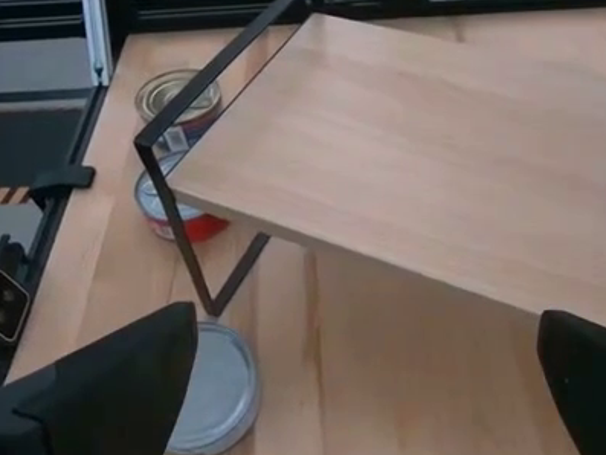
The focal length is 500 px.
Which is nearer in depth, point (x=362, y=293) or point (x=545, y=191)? point (x=545, y=191)
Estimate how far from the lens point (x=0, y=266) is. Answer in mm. 380 mm
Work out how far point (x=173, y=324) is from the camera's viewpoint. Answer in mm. 93 mm
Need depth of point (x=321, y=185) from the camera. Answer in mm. 259 mm
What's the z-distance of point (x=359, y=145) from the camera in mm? 277 mm
